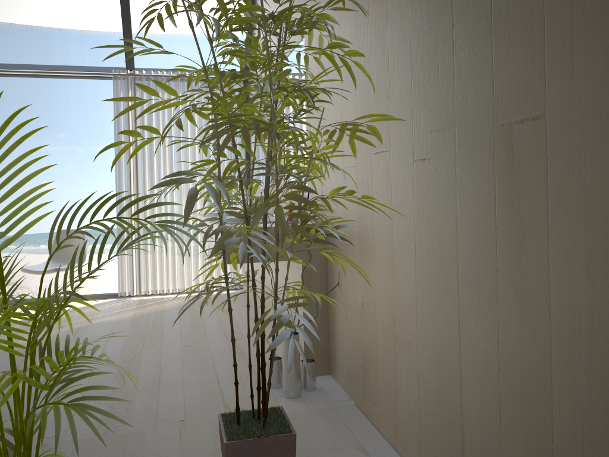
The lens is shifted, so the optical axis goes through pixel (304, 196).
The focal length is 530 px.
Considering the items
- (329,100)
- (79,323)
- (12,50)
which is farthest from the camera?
(12,50)

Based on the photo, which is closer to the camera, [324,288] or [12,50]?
[324,288]

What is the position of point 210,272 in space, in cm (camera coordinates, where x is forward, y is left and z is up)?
(171, 31, -25)

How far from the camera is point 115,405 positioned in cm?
238

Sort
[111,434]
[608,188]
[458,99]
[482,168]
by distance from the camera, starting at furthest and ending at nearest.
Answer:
[111,434]
[458,99]
[482,168]
[608,188]

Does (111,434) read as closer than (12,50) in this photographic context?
Yes

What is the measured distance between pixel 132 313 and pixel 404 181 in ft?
10.4

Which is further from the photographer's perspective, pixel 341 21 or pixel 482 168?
pixel 341 21

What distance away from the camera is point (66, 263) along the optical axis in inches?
176

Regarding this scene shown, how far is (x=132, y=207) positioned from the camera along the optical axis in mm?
4860

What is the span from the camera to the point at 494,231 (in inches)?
50.8

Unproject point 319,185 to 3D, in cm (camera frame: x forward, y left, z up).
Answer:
(282, -8, 6)

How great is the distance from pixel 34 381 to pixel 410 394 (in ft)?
3.79

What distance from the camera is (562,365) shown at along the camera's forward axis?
1.07 meters

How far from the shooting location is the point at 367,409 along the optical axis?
218 centimetres

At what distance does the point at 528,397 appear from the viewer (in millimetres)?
1182

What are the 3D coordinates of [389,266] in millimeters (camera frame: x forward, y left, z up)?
(1923, -312, -253)

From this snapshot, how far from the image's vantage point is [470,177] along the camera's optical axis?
139cm

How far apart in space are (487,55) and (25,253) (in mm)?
14870

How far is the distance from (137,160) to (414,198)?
368 centimetres

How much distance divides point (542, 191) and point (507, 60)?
12.8 inches

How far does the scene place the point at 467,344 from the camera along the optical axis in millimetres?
1422

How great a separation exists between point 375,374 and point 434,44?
1273 millimetres
